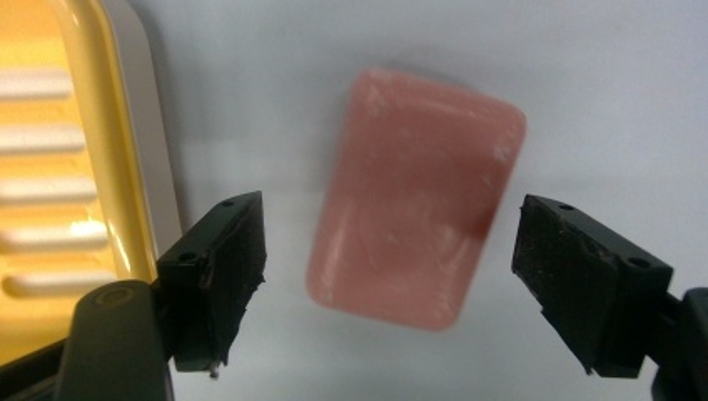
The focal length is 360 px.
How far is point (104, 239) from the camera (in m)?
0.128
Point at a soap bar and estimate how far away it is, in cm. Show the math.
Location: (416, 197)
Edges: (386, 320), (445, 83)
Apparent size = √((445 − 386)² + (320 − 83)²) = 244 px
True size ≈ 7.5 cm
Depth = focal length × true size ÷ apparent size = 360 × 7.5 ÷ 244 = 11.1 cm
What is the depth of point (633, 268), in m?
0.064
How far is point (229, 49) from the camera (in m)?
0.122
